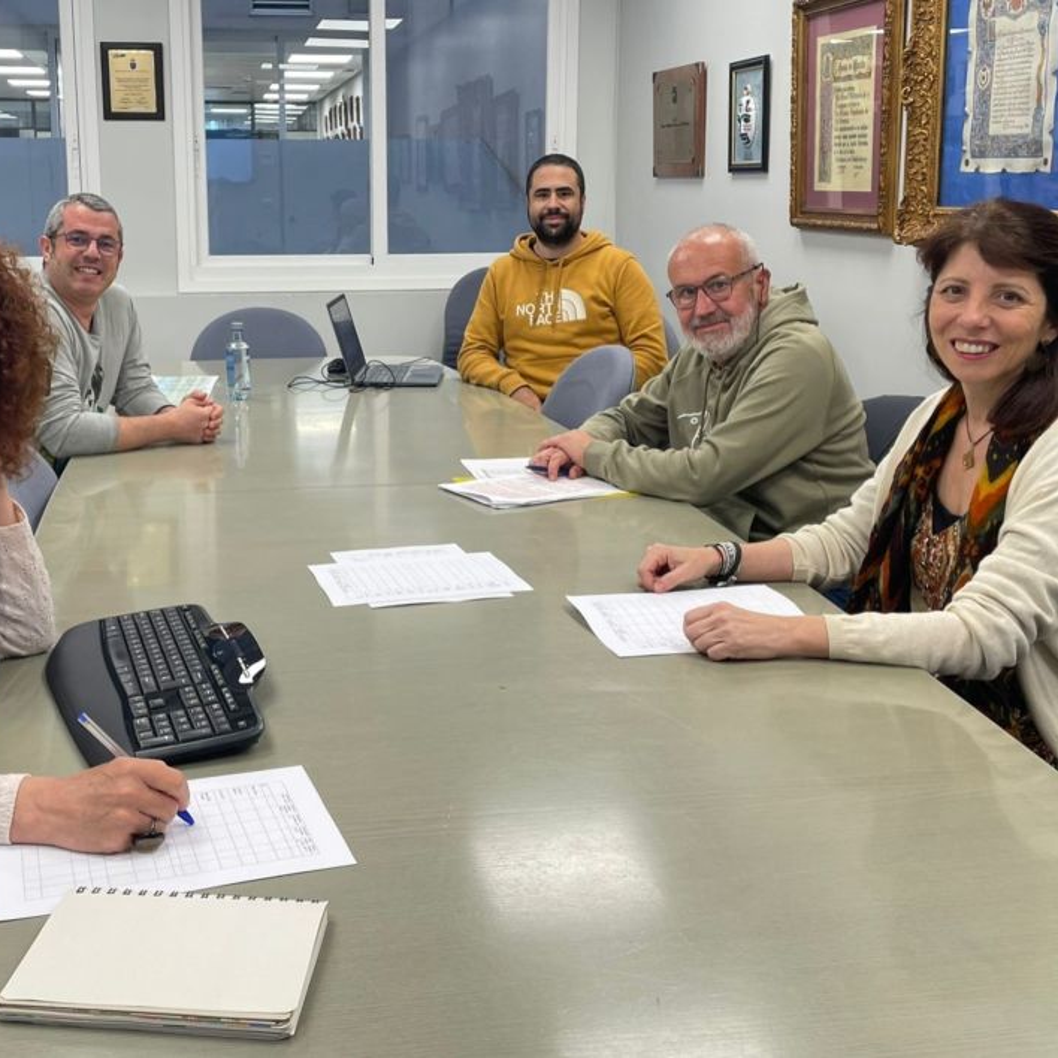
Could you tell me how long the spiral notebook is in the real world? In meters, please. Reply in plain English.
around 0.22 meters
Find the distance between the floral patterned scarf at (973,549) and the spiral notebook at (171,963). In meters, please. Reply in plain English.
It's about 1.10 meters.
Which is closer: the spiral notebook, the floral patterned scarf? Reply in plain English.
It's the spiral notebook.
